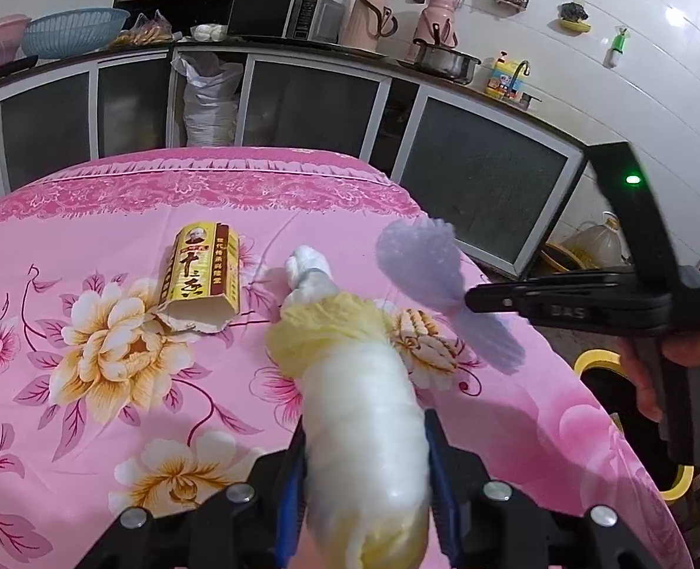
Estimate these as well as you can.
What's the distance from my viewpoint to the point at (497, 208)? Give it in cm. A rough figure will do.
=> 125 cm
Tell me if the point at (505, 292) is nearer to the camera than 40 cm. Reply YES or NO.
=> YES
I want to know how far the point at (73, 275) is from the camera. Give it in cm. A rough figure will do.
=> 27 cm
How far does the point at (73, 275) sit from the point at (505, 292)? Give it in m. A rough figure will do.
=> 0.38 m
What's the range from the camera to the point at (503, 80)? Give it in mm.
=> 1359 mm
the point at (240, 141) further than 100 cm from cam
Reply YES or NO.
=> YES
